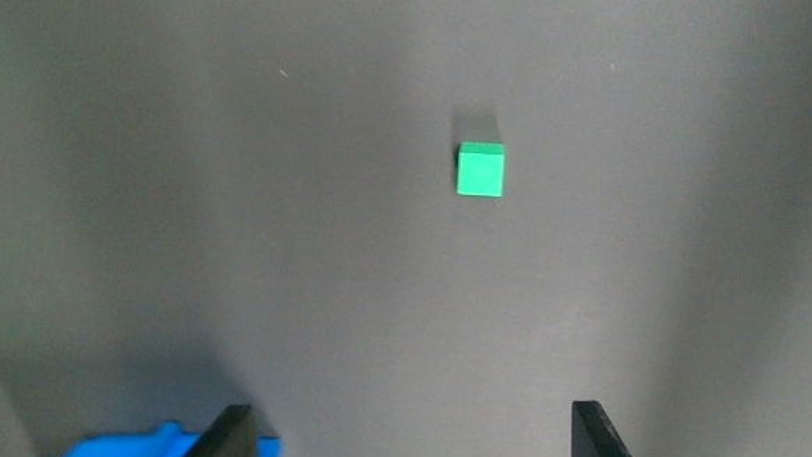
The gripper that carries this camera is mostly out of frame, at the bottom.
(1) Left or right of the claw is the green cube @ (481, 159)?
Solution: right
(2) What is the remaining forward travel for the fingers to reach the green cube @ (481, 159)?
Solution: 27.5 cm
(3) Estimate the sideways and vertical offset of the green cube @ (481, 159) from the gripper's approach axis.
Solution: 3.5 cm to the right, then 9.8 cm up
